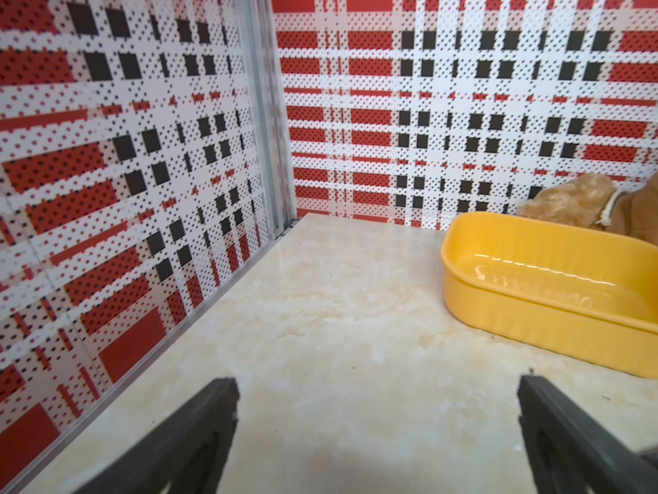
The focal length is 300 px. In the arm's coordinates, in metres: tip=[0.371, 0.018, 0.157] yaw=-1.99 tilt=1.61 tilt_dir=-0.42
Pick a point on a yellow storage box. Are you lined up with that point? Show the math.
Yellow storage box: at (588, 294)
Going straight down, the gripper lands: below the image
Gap right in the image: about 0.269 m
Gap up in the image: about 0.240 m
Image right, in the arm's axes = (cos(yaw), sin(yaw)) = (cos(-1.99), sin(-1.99)) = (-0.407, -0.913)
Image up, in the arm's axes = (-sin(yaw), cos(yaw)) = (0.913, -0.407)
Move = gap right * image right + gap up * image up = 0.269 * (-0.407, -0.913) + 0.240 * (0.913, -0.407) = (0.110, -0.343) m
New position = tip + move = (0.371, 0.018) + (0.110, -0.343) = (0.481, -0.325) m
Length of the move = sqrt(0.110^2 + (-0.343)^2) = 0.360 m
Lined up (within 0.02 m)? 0.360 >= 0.02, so no
